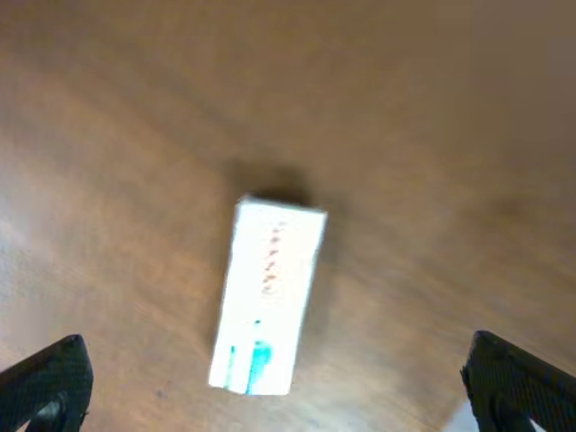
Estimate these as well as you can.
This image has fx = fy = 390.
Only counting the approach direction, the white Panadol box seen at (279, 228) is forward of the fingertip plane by 13.4 centimetres.
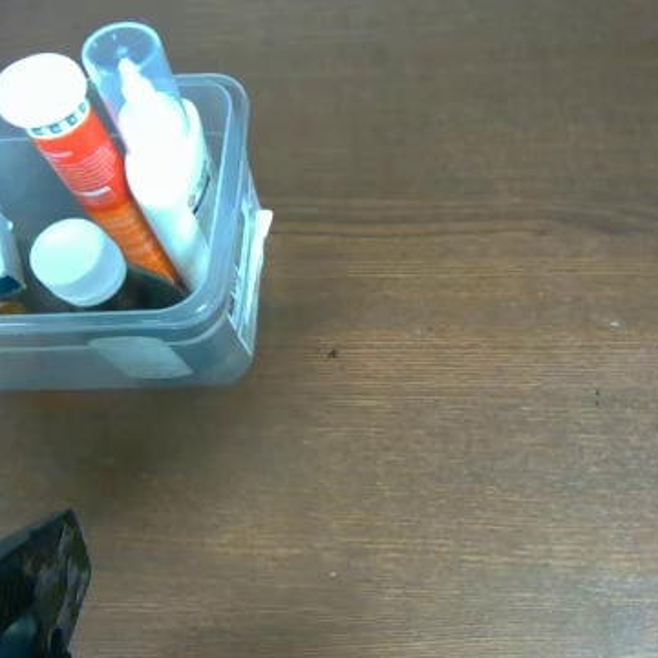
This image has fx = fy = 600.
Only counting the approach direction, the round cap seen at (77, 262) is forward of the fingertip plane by 14.2 centimetres.
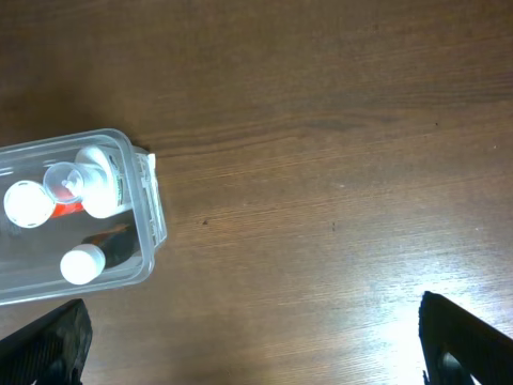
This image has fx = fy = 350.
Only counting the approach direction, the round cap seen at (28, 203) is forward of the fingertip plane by 15.0 centimetres.
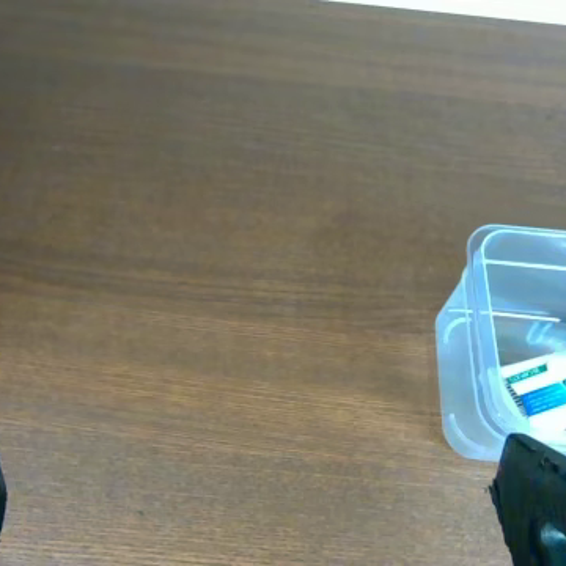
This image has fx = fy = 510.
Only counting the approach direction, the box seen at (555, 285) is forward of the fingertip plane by 24.8 centimetres.
